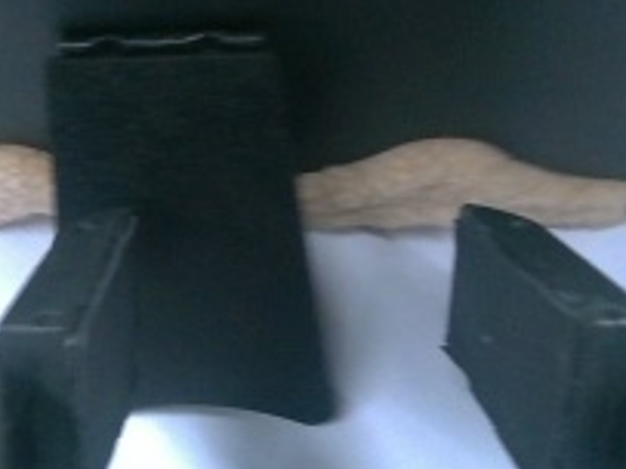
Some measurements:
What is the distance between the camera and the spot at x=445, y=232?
Around 16.9 cm.
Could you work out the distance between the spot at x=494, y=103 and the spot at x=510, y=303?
Around 7.2 cm.
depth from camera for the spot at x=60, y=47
Around 12.3 cm.
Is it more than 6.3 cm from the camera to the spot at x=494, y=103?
Yep.
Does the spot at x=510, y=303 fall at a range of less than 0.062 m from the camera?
Nope.
